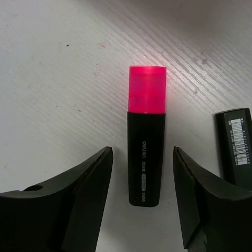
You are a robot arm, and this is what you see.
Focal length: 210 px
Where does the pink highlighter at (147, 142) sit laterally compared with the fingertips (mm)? Right: 4 mm.
